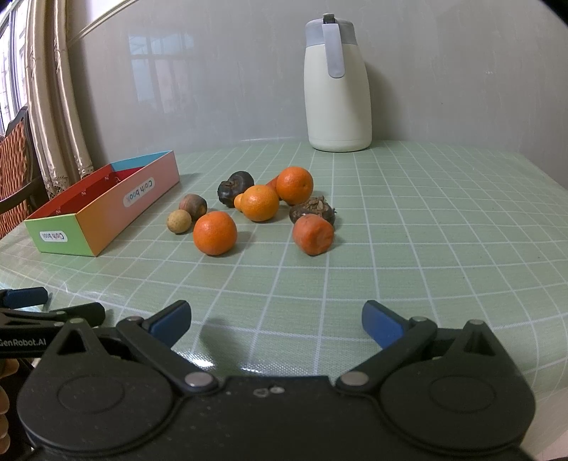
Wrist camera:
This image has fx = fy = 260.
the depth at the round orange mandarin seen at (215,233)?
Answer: Approximately 0.220 m
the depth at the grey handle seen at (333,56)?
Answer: Approximately 0.340 m
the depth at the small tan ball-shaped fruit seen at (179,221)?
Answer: Approximately 0.270 m
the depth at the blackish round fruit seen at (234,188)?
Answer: Approximately 0.313 m
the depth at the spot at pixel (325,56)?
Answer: Approximately 0.375 m
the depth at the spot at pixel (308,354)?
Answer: Approximately 0.139 m
